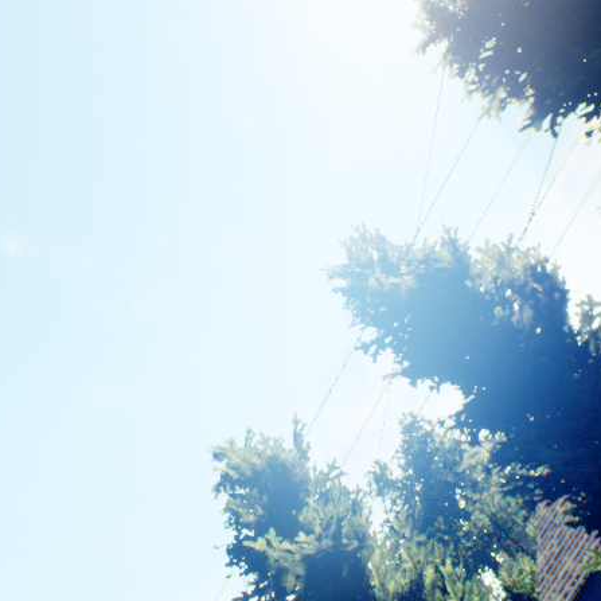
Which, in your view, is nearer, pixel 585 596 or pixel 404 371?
pixel 404 371

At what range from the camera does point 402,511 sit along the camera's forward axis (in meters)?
8.42

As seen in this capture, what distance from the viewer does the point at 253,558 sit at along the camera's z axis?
8.14 m

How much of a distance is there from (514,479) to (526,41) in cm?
747

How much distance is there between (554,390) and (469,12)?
25.8ft

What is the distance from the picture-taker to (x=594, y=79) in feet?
22.7

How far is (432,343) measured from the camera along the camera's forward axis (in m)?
7.43

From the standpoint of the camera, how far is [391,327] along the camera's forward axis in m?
7.84

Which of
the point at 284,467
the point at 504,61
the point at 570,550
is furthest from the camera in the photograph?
the point at 570,550

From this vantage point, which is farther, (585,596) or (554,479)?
(585,596)

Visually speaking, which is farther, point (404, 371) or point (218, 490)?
point (218, 490)

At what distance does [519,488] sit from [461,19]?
8822mm

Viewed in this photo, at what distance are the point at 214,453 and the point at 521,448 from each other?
717 centimetres

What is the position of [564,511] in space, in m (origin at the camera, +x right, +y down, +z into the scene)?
(4.26, 3.38, 6.81)

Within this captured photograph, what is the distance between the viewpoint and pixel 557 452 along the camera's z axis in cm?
547

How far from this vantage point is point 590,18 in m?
6.71

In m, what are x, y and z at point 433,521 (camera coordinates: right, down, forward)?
(22.82, 37.01, 73.12)

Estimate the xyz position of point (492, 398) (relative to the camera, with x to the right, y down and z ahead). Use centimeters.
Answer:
(277, 139, 604)

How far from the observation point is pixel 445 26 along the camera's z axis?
28.5ft

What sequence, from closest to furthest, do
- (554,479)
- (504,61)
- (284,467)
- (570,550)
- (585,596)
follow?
(554,479) < (504,61) < (284,467) < (585,596) < (570,550)

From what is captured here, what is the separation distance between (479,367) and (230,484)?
6582 mm

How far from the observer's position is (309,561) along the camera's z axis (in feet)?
26.0

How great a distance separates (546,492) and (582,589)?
862 inches
